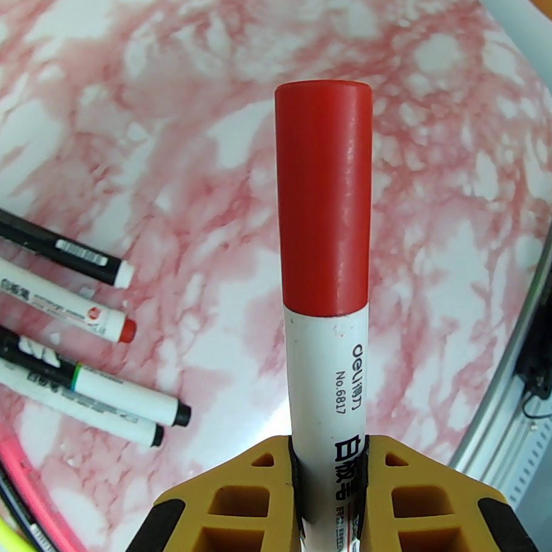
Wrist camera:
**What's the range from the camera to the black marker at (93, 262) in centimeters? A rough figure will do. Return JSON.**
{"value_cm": 18}

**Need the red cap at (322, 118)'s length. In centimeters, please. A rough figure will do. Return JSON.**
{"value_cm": 4}

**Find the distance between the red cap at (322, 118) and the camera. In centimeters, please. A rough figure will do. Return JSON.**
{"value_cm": 6}

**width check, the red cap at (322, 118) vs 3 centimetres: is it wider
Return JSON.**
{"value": false}

